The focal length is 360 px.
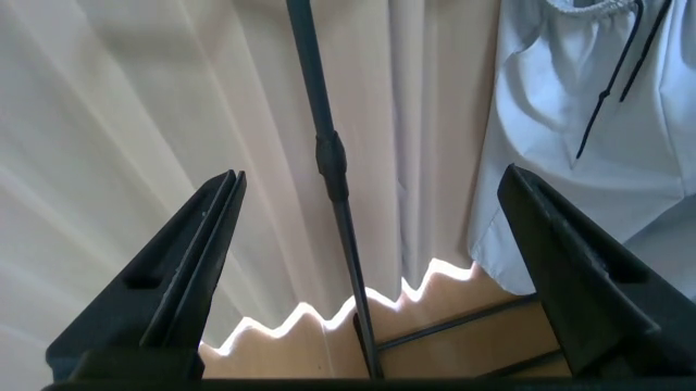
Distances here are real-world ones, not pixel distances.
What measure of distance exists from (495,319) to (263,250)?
0.717 m

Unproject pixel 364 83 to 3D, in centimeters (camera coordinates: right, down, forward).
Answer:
(3.5, -19.4, 61.3)

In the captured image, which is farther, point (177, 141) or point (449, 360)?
point (449, 360)

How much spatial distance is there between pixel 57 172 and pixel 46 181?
0.027 meters

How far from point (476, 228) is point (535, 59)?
0.476 metres

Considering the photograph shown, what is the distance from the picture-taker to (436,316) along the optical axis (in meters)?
1.102

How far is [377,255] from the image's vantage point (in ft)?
3.233

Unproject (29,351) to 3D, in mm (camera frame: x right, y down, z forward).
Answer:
(-827, 412, 931)

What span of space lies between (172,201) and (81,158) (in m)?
0.174

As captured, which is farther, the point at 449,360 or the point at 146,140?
the point at 449,360

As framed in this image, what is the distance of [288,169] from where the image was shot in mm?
687

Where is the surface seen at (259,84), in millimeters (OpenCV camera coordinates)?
(-132, -173, 553)

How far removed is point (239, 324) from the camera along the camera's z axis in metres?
1.161

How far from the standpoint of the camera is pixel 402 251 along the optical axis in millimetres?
1029

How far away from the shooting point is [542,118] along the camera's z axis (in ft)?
1.802

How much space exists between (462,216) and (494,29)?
0.519 metres

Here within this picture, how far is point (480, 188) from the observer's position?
833 millimetres

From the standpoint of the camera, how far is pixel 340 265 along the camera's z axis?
39.30 inches

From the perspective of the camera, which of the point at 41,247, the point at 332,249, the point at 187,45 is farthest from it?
the point at 332,249

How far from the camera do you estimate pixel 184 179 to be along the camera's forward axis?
65.5cm

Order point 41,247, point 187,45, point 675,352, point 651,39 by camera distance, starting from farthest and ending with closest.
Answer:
point 41,247, point 187,45, point 651,39, point 675,352

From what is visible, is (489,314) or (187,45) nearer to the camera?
(187,45)

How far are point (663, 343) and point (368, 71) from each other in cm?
56.4
